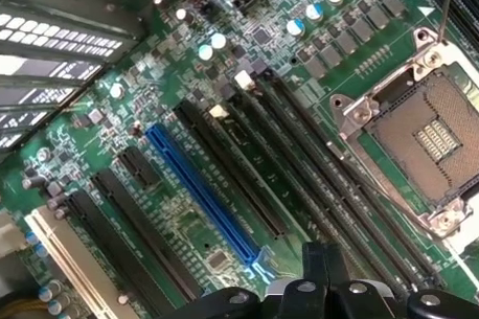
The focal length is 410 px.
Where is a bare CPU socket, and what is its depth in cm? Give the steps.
Position in the image: (439, 139)
Edges: (402, 95), (473, 184)
Span in pixels = √((473 − 402)² + (184 − 95)²) = 114 px
True span ≈ 5.9 cm
Distance from the camera = focal length × true span / span in pixels = 410 × 5.9 / 114 = 21.2 cm
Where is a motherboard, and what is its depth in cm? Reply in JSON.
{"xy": [300, 52], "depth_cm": 22.3}
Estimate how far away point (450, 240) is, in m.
0.21
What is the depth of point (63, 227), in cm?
23.1
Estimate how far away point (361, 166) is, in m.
0.22
